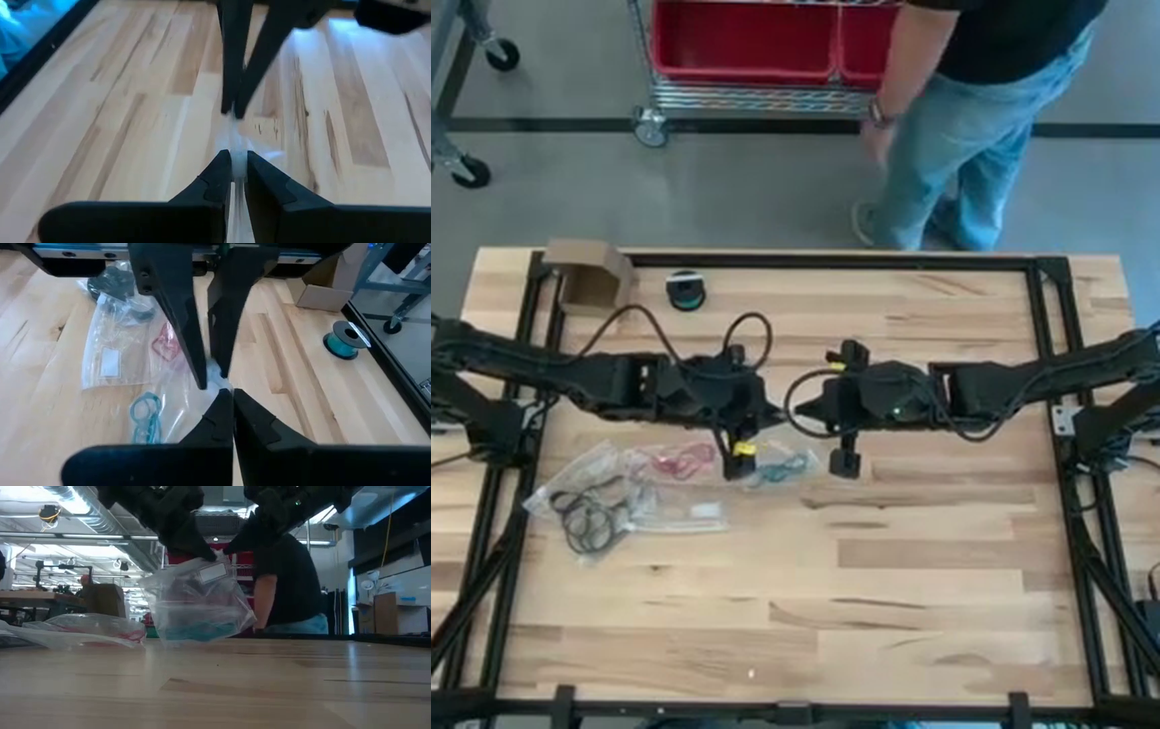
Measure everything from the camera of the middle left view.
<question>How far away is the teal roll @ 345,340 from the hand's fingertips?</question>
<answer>Around 34.6 centimetres.</answer>
